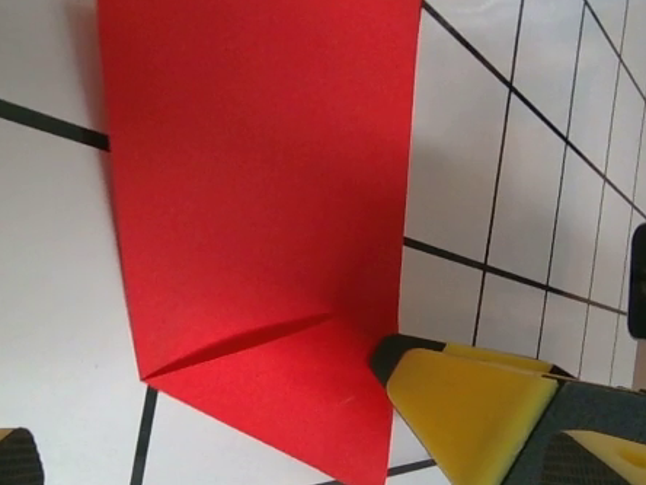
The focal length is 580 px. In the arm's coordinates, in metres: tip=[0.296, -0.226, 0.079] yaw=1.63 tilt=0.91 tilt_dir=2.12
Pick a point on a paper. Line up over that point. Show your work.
Paper: pixel (258, 185)
Going straight down, the gripper lands at: (74, 370)
Error right in the image ≈ 0.050 m
Error up in the image ≈ 0.045 m
Image right, in the arm's axes = (cos(yaw), sin(yaw)) = (cos(1.63), sin(1.63)) = (-0.059, 0.998)
Image up, in the arm's axes = (-sin(yaw), cos(yaw)) = (-0.998, -0.059)
Move = error right × image right + error up × image up = 0.050 × (-0.059, 0.998) + 0.045 × (-0.998, -0.059) = (-0.048, 0.047) m
Goal = tip + move = (0.296, -0.226) + (-0.048, 0.047) = (0.248, -0.179) m
Distance to move = √((-0.048)² + 0.047²) = 0.067 m
Lined up already (within 0.02 m)? 0.067 ≥ 0.02, so no
